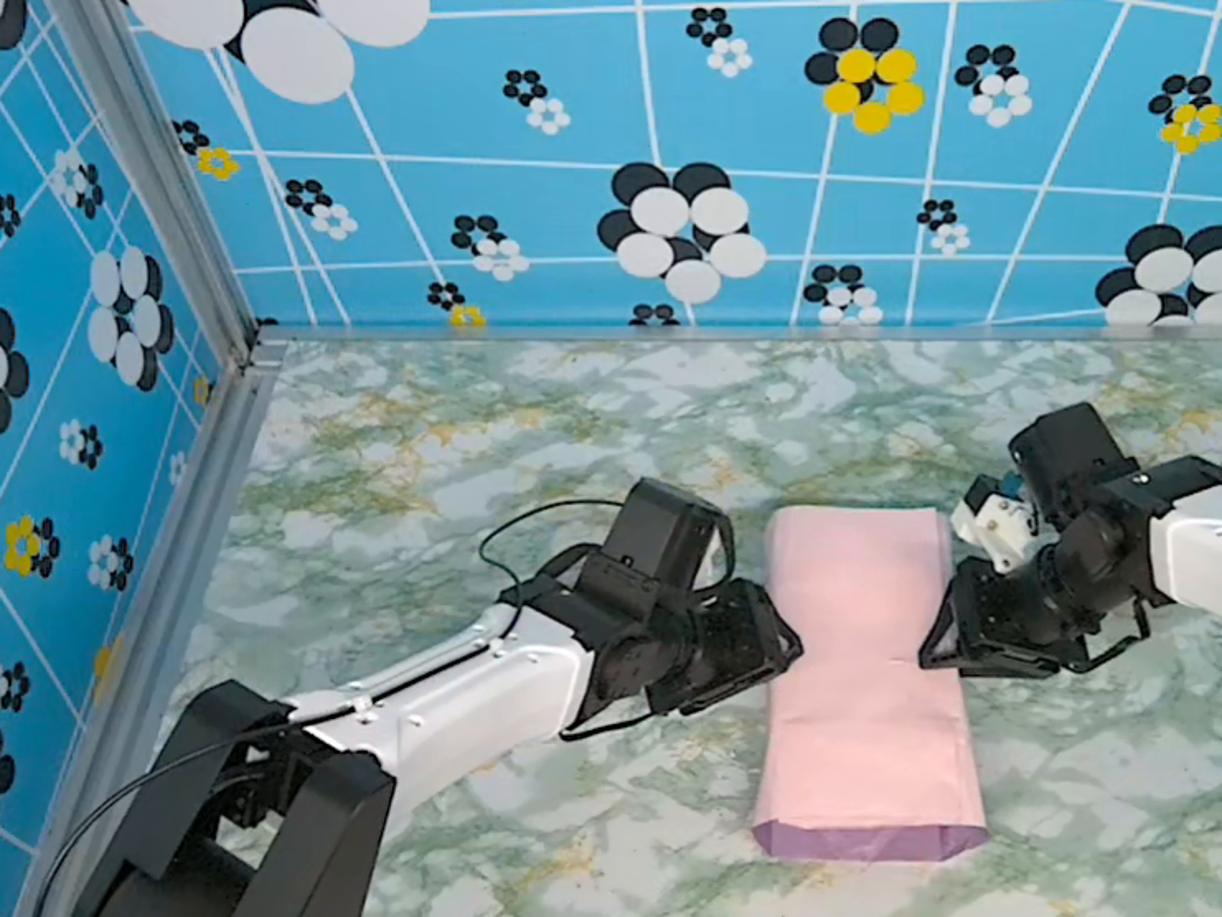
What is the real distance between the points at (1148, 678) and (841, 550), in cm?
27.0
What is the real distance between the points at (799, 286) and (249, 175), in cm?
53.2
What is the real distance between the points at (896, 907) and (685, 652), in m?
0.266
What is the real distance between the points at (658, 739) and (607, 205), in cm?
50.9
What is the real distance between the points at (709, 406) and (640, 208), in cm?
20.1
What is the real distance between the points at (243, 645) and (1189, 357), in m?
0.923
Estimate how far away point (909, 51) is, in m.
1.042
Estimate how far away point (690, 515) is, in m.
0.740
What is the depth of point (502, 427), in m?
1.156
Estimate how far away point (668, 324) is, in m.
1.264
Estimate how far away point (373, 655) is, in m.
1.005
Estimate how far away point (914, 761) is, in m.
0.865
